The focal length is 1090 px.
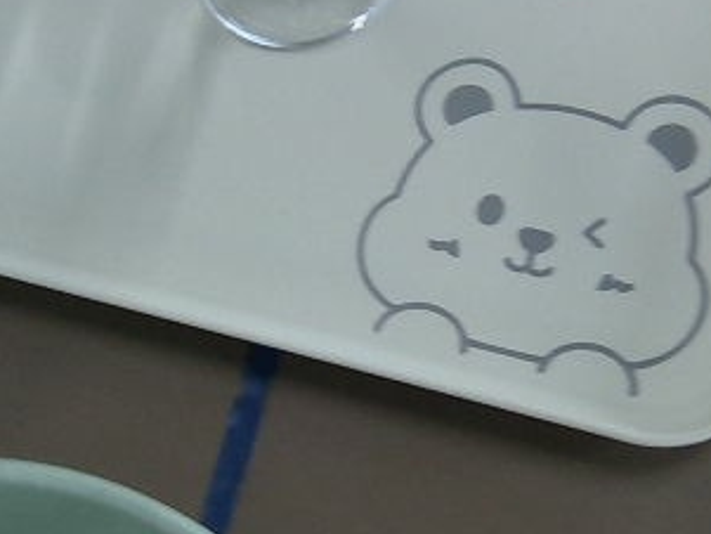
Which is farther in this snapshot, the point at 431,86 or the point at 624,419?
the point at 431,86

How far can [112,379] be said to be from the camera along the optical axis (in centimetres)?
33.9

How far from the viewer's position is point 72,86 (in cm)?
36.3

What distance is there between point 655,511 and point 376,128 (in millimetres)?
142

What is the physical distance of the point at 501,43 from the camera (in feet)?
1.132

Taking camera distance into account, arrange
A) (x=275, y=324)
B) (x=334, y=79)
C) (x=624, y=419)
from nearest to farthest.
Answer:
(x=624, y=419) → (x=275, y=324) → (x=334, y=79)

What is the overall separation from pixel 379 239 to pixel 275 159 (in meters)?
0.043

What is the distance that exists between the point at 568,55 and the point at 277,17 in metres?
0.092

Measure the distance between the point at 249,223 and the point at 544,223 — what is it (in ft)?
0.297

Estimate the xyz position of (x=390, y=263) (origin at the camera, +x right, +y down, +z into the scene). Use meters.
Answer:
(0.011, -0.001, 0.332)

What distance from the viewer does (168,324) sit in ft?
1.118

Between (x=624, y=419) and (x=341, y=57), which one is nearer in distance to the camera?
(x=624, y=419)

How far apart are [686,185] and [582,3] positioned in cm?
6.6

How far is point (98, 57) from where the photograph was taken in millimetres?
364

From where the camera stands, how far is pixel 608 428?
300 mm

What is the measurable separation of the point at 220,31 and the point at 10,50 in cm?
7.3

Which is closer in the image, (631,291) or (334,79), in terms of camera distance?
(631,291)

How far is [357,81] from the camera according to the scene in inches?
13.74

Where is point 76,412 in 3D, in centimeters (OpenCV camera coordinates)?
(-8.7, 4.5, 33.8)

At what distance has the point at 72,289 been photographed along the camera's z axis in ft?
1.103

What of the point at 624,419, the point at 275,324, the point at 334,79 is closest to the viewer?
the point at 624,419

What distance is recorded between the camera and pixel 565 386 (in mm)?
314

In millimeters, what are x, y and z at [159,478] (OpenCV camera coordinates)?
(-60, 64, 328)
